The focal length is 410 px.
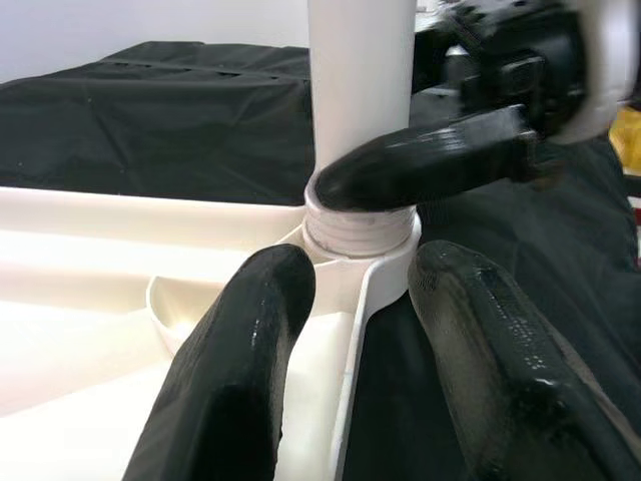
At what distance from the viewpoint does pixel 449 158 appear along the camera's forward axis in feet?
0.436

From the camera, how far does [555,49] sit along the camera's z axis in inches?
5.51

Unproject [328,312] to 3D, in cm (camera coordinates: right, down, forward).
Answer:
(0.1, 3.0, 16.9)

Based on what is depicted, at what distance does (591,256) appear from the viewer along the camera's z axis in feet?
0.681

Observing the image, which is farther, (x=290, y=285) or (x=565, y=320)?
(x=565, y=320)

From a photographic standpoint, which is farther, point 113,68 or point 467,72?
point 113,68

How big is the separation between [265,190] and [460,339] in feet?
0.633

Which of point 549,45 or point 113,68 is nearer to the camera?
point 549,45

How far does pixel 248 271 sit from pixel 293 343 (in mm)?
20

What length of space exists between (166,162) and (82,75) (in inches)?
7.52

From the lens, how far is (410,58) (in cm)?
14.5

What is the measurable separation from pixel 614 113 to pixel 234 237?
0.161m

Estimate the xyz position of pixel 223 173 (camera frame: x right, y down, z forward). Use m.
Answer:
(-0.066, -0.043, 0.266)

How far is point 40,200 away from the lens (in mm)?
201

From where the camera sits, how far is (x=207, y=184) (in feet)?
0.846

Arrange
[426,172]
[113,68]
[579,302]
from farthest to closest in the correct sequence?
[113,68], [579,302], [426,172]

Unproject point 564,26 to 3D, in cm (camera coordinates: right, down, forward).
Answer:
(8.2, -7.3, 14.0)

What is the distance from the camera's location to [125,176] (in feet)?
0.883

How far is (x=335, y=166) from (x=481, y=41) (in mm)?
69

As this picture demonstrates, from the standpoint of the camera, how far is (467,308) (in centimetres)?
6.8

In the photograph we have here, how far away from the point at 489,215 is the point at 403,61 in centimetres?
11.6

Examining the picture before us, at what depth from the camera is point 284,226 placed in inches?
7.60

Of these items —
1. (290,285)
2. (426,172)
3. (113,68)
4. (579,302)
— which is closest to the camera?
(290,285)
